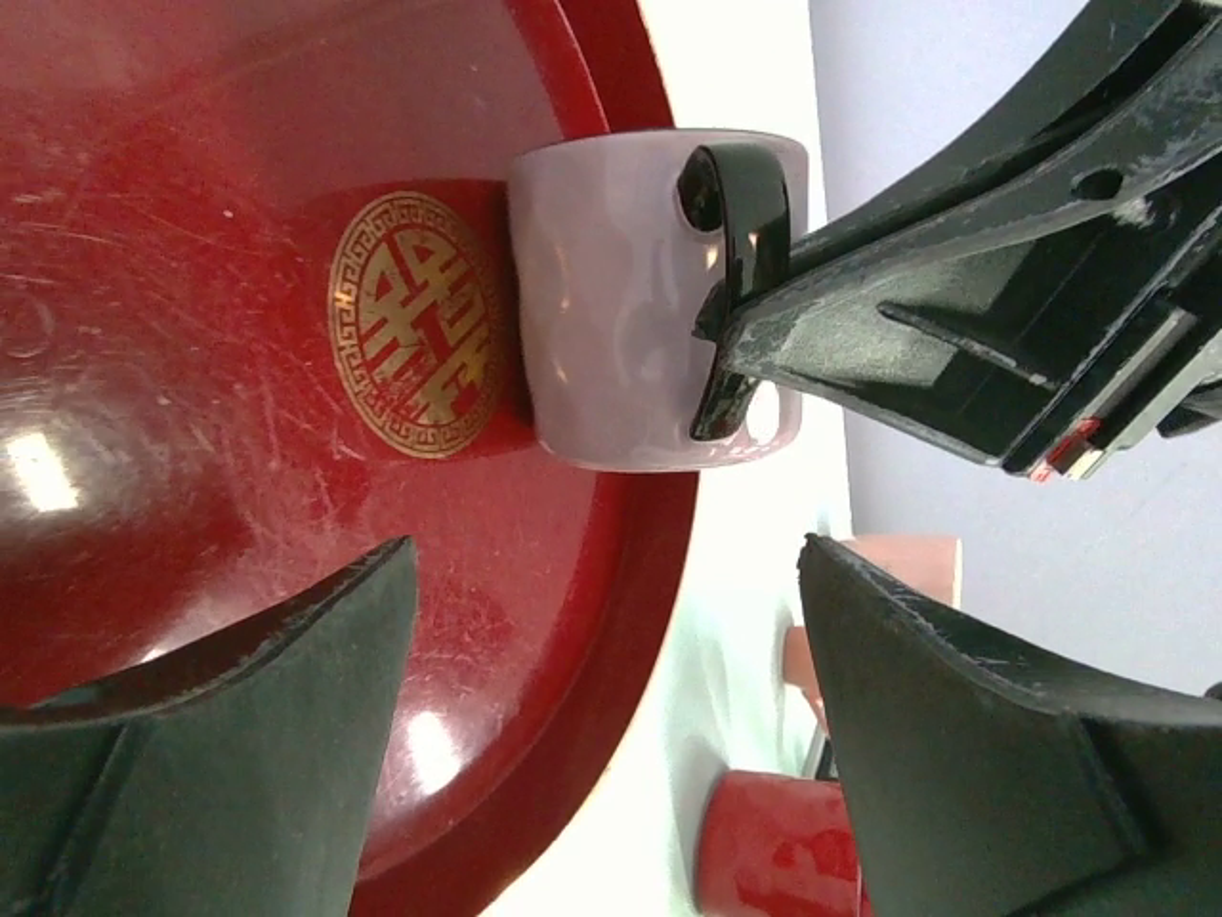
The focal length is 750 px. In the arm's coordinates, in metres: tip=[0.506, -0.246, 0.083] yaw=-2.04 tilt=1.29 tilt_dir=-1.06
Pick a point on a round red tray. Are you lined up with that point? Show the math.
Round red tray: at (260, 373)
Where the gripper would land if it went straight down: (369, 545)
Gap right in the image ≈ -0.032 m
Gap up in the image ≈ 0.037 m
Image right, in the arm's axes = (cos(yaw), sin(yaw)) = (cos(-2.04), sin(-2.04)) = (-0.452, -0.892)
Image up, in the arm's axes = (-sin(yaw), cos(yaw)) = (0.892, -0.452)
Move = gap right × image right + gap up × image up = -0.032 × (-0.452, -0.892) + 0.037 × (0.892, -0.452) = (0.047, 0.012) m
Goal = tip + move = (0.506, -0.246) + (0.047, 0.012) = (0.553, -0.234) m
Distance to move = √(0.047² + 0.012²) = 0.049 m
Lined up (within 0.02 m)? 0.049 ≥ 0.02, so no
